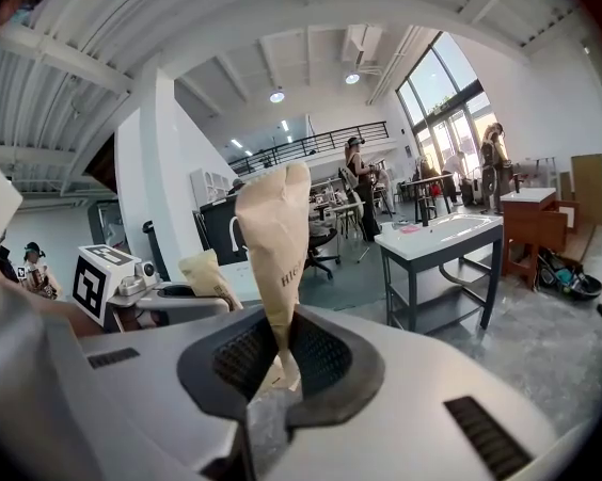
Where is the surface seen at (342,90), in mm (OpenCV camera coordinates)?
(1668, -5669, 4616)

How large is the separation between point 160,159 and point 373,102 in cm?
752.7

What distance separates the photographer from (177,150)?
98.4 cm

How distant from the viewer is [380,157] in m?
5.598

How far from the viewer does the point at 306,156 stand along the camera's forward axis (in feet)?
18.723

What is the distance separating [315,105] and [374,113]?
2.389 m

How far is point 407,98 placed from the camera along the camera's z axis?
3741 mm

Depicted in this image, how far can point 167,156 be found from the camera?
864 millimetres

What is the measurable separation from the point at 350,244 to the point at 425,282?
1629 mm

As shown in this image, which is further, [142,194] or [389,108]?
[389,108]

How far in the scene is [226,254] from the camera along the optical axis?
1.349 m

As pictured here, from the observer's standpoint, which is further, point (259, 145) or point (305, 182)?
point (259, 145)

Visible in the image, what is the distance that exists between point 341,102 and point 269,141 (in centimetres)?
319.7

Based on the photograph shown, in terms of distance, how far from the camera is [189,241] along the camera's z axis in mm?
1032

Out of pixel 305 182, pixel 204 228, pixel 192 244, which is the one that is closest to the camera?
pixel 305 182

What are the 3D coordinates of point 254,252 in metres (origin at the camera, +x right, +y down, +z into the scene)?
(-0.023, 0.006, 0.076)

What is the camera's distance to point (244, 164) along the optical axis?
18.924 ft

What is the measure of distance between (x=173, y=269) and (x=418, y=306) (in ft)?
5.209

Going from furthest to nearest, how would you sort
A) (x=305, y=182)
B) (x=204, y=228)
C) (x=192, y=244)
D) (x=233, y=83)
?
(x=233, y=83)
(x=204, y=228)
(x=192, y=244)
(x=305, y=182)

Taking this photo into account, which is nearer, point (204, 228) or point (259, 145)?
point (204, 228)

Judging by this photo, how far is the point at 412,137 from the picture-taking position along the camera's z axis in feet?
14.268

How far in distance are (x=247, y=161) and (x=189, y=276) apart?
21.826 feet

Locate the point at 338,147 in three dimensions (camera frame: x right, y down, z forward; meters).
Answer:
(1.484, -3.507, 5.513)
